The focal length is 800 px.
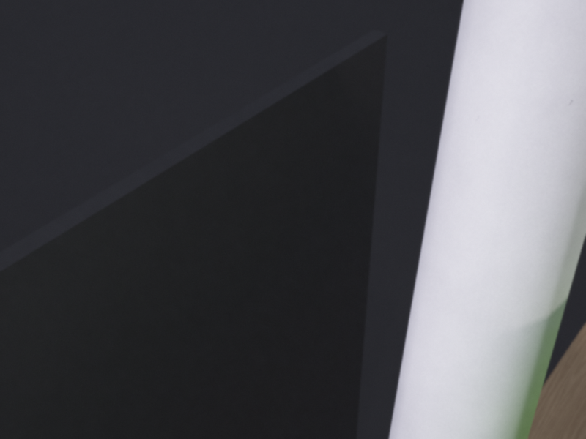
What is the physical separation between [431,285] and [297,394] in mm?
931

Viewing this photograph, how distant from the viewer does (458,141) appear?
230mm

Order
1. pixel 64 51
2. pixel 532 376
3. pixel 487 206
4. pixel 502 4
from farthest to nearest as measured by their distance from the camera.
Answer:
pixel 64 51 > pixel 532 376 > pixel 487 206 > pixel 502 4

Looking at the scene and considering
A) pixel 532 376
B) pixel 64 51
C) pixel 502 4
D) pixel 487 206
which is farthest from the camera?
pixel 64 51

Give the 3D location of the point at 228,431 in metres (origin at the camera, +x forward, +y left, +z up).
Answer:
(1.024, 0.083, -0.270)

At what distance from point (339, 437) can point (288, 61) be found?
171.9 cm

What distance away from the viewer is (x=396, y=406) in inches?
11.54

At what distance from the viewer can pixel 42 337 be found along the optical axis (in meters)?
0.68

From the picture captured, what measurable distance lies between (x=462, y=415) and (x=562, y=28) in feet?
0.42

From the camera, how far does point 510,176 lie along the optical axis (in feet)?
0.73

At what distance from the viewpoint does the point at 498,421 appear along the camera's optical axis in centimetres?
26.4

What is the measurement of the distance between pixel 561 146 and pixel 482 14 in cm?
4.1

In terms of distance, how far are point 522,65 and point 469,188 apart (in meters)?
0.04

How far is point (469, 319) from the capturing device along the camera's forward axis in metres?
0.25

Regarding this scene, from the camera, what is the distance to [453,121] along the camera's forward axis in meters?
0.23

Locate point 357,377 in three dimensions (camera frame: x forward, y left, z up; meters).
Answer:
(1.325, -0.106, -0.261)

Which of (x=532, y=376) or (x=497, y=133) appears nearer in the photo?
(x=497, y=133)

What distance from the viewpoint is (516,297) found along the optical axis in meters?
0.24

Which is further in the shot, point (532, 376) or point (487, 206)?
point (532, 376)

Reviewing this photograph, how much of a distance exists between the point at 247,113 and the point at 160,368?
0.28 meters

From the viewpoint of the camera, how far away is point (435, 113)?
251.1 centimetres

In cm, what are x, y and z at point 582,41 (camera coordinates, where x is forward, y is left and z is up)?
(20.2, -7.3, 4.5)

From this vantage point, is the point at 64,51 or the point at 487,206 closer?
the point at 487,206
